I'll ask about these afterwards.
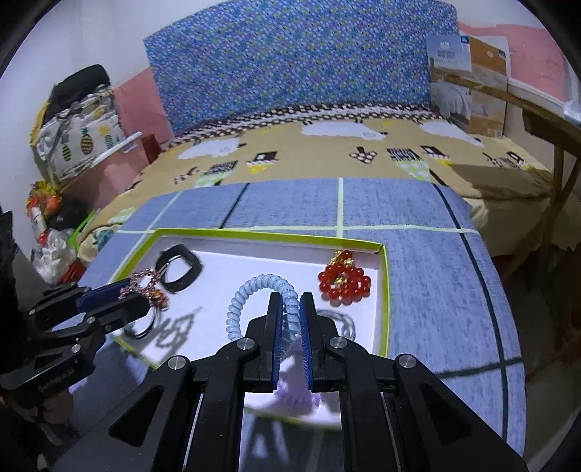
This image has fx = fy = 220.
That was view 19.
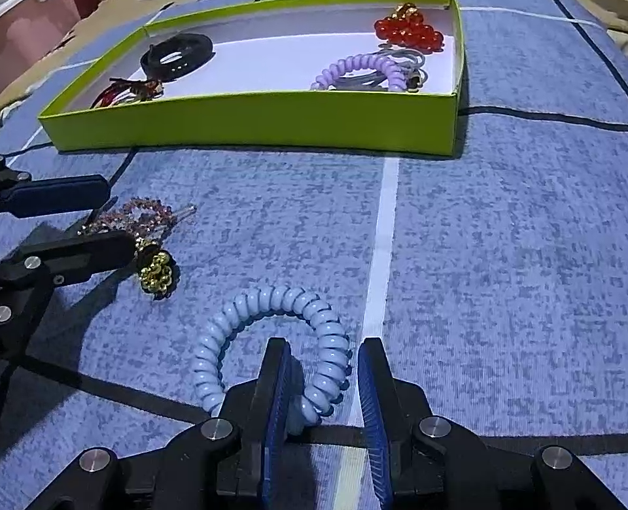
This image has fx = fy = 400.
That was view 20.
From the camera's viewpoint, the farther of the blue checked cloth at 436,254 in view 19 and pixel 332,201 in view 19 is pixel 332,201 in view 19.
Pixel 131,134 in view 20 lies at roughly 8.6 in from the camera.
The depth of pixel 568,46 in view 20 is 8.9 in.
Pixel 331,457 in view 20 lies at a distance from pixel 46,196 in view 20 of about 6.8 in.
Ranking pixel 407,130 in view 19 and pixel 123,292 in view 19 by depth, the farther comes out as pixel 407,130 in view 19.
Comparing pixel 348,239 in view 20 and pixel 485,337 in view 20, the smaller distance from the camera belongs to pixel 485,337 in view 20.
